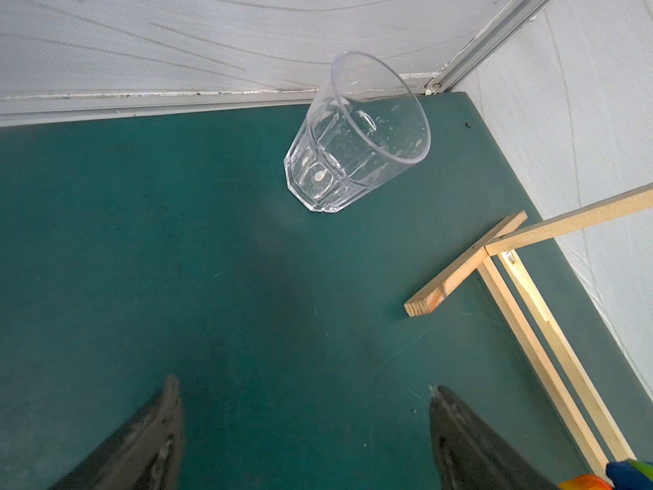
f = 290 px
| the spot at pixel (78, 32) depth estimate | 17.3 centimetres |
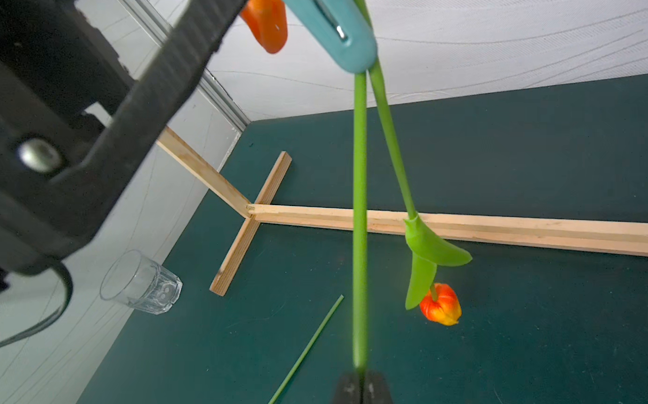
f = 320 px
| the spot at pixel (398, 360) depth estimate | 33.3 centimetres |
